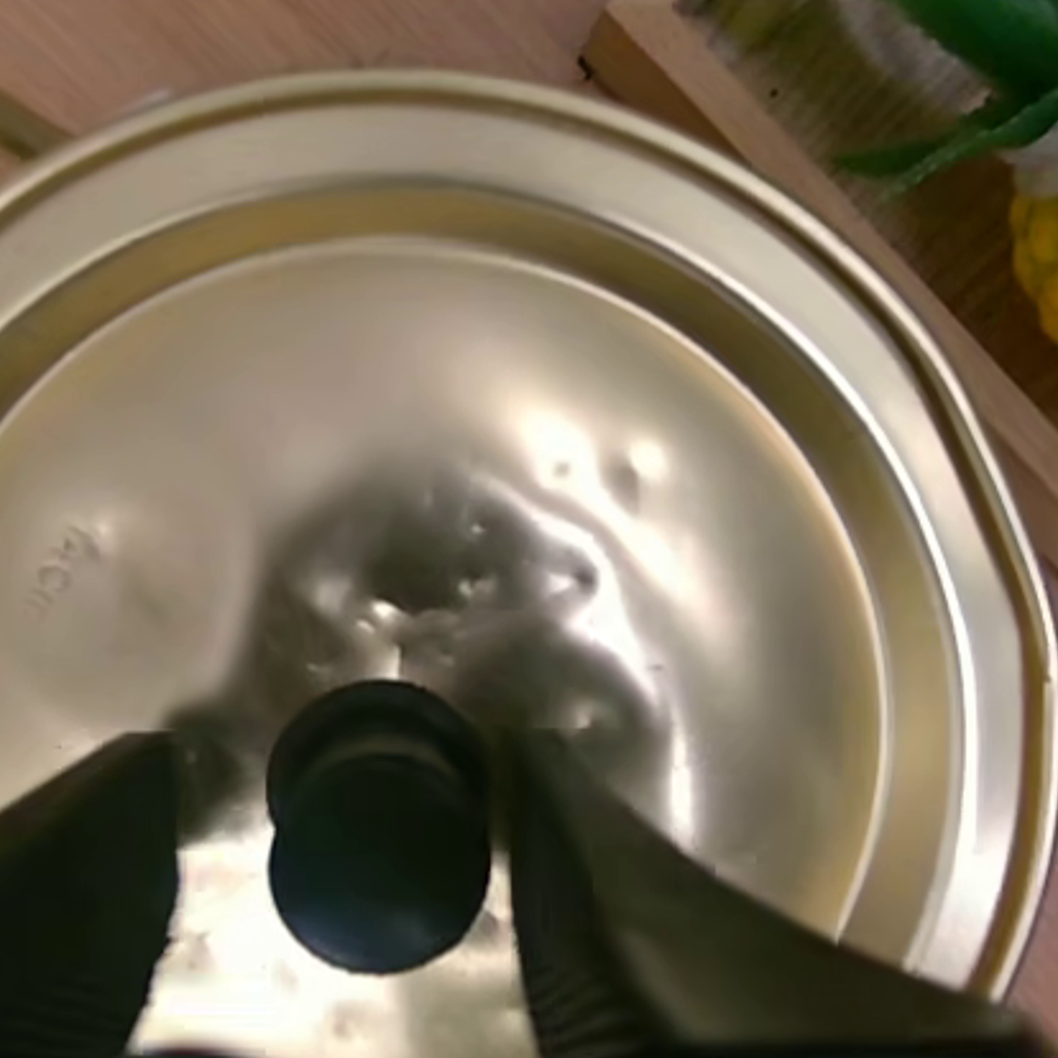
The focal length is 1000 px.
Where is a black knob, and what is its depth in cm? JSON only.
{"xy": [374, 834], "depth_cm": 9.6}
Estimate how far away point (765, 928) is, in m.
0.069
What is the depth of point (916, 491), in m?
0.124
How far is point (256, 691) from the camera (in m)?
0.125
